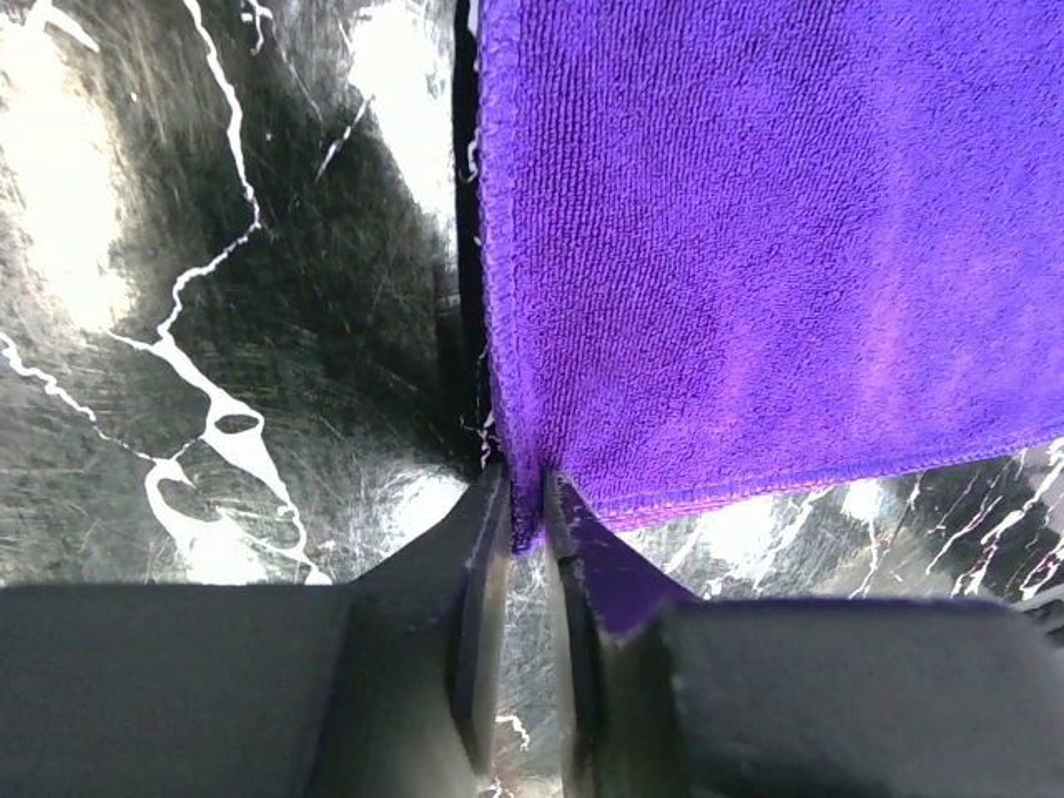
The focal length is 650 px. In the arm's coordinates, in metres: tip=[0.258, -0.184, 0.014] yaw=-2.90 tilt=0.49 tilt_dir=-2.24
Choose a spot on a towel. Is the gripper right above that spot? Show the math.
Towel: pixel (773, 216)
Where the gripper would land: (526, 489)
Gap right in the image ≈ 0.055 m
Gap up in the image ≈ 0.059 m
Image right, in the arm's axes = (cos(yaw), sin(yaw)) = (cos(-2.90), sin(-2.90)) = (-0.971, -0.239)
Image up, in the arm's axes = (-sin(yaw), cos(yaw)) = (0.239, -0.971)
Move = gap right · image right + gap up · image up = 0.055 · (-0.971, -0.239) + 0.059 · (0.239, -0.971) = (-0.039, -0.070) m
Target = tip + move = (0.258, -0.184) + (-0.039, -0.070) = (0.219, -0.254) m
Length of the move = √((-0.039)² + (-0.070)²) = 0.080 m
Lined up (within 0.02 m)? 0.080 ≥ 0.02, so no
